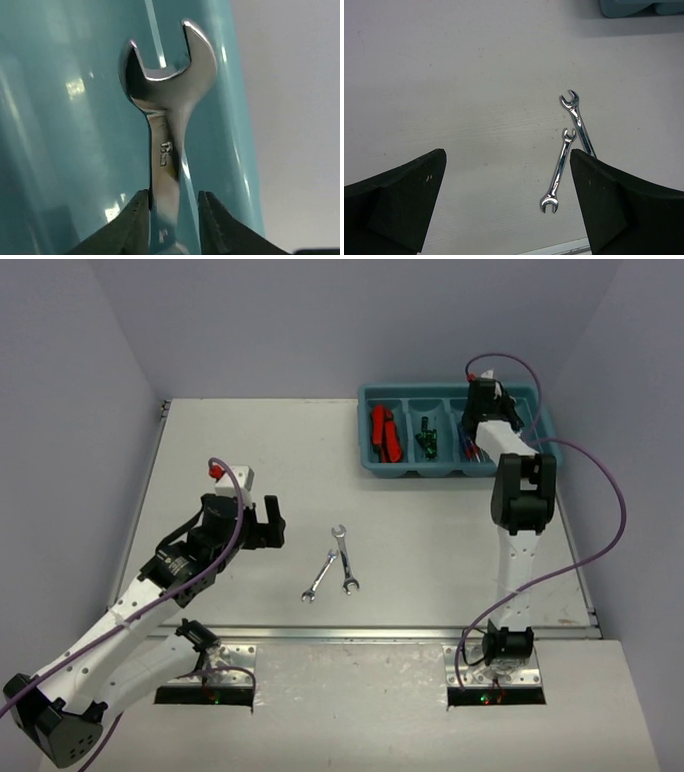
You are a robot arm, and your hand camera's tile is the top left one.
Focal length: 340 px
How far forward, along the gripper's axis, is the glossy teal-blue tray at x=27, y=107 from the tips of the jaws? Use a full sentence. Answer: The approach-axis offset between the TCP and the glossy teal-blue tray at x=27, y=107 is 1.1 cm.
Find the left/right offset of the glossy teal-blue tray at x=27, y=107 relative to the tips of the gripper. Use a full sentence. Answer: Centering the tool tip on the glossy teal-blue tray at x=27, y=107 calls for a sideways translation of 5.3 cm left.
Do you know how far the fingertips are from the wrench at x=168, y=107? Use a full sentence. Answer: The gap from the gripper tips to the wrench at x=168, y=107 is around 4.8 cm.
